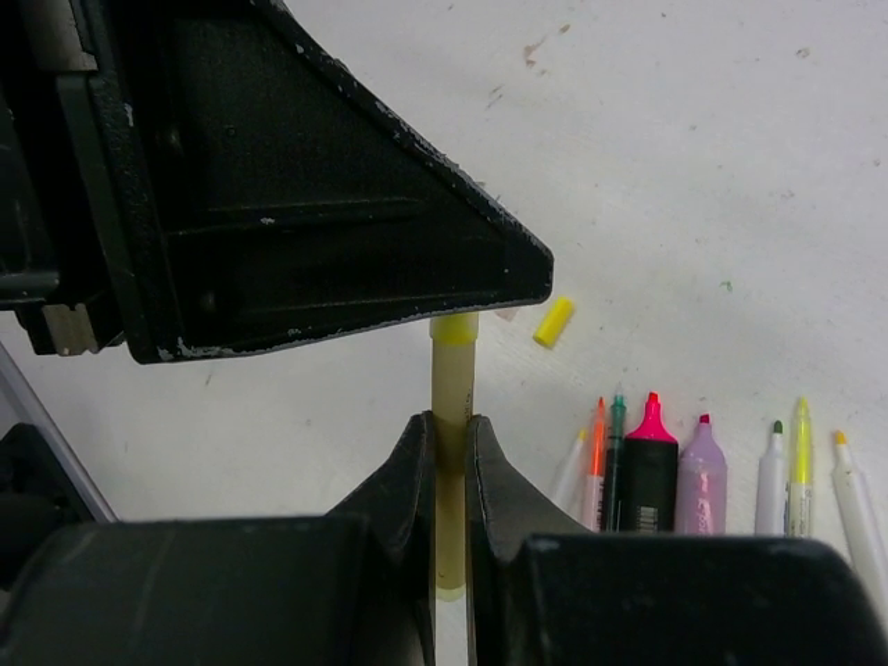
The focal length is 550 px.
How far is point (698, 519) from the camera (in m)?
0.269
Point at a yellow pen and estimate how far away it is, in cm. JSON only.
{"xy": [454, 372], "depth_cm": 13.7}
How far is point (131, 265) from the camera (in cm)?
9.0
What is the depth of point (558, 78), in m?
0.399
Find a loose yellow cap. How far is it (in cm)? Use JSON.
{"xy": [552, 319], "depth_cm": 33.5}
